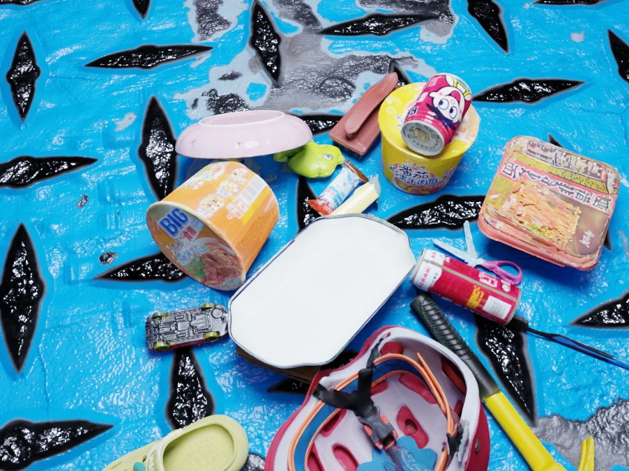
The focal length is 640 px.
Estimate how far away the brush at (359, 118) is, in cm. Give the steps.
Edge pixels: (395, 72), (333, 141)
Physical span across the line of sight ≈ 14.1 cm
Apparent span = √((395 − 333)² + (141 − 72)²) = 93 px
Distance from the camera = focal length × physical span ÷ apparent span = 640 × 14.1 ÷ 93 = 97.0 cm
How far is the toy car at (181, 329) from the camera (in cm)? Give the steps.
Edge pixels: (145, 334), (228, 320)
Physical span across the line of sight ≈ 10.6 cm
Apparent span = √((228 − 145)² + (334 − 320)²) = 84 px
Distance from the camera = focal length × physical span ÷ apparent span = 640 × 10.6 ÷ 84 = 80.8 cm
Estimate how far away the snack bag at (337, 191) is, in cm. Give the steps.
Edge pixels: (358, 169), (317, 211)
Physical span across the line of sight ≈ 8.5 cm
Apparent span = √((358 − 317)² + (211 − 169)²) = 59 px
Distance from the camera = focal length × physical span ÷ apparent span = 640 × 8.5 ÷ 59 = 92.2 cm
